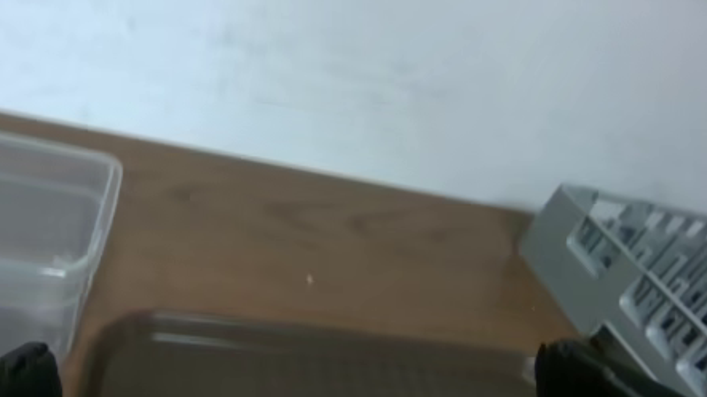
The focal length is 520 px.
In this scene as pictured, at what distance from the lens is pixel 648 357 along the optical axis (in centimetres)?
52.1

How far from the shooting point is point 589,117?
0.746 meters

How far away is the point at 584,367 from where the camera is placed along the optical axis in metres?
0.088

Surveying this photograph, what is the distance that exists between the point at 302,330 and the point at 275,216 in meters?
0.169

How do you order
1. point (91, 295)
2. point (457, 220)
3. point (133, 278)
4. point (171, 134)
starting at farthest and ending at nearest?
point (457, 220) > point (171, 134) > point (133, 278) > point (91, 295)

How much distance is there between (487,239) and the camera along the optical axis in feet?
2.287

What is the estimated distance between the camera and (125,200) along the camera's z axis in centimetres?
49.1

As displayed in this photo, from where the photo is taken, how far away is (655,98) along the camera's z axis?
754 millimetres

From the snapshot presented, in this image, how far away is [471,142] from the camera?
0.723m

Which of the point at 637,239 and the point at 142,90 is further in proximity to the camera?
the point at 637,239

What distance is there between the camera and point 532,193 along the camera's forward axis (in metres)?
0.805

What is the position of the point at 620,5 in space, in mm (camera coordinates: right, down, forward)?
(322, -235, 658)

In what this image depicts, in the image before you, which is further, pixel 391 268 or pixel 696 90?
pixel 696 90

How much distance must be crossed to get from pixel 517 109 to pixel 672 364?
348 millimetres

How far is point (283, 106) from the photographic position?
62.2cm

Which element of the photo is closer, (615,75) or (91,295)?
(91,295)

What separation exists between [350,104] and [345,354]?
12.73 inches

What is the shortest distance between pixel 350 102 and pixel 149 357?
1.293 ft

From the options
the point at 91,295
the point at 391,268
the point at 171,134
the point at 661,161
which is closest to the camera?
the point at 91,295

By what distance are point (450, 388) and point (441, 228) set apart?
0.846 ft

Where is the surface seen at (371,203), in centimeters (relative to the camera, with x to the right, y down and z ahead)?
(2.0, 0.6, 66.5)

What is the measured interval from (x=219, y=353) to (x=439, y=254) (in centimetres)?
31.8

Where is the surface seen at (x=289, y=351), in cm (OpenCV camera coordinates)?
(-5.2, 12.3, 41.5)
